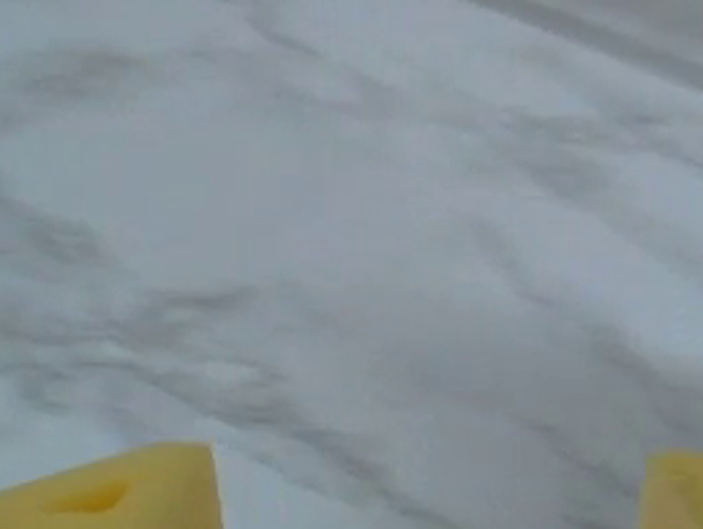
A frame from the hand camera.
What's the range from the camera to the point at (159, 143)?

Its depth is about 0.379m.

which is deeper the point at (344, 494) or the point at (688, 347)

Looks like the point at (688, 347).

From the camera, how far is the point at (262, 503)?

Estimated at 0.326m.

between the point at (36, 276) and the point at (295, 80) which is further from camera

My answer is the point at (295, 80).

Need depth of the point at (232, 323) from the camera.

It's roughly 0.352m from the lens.

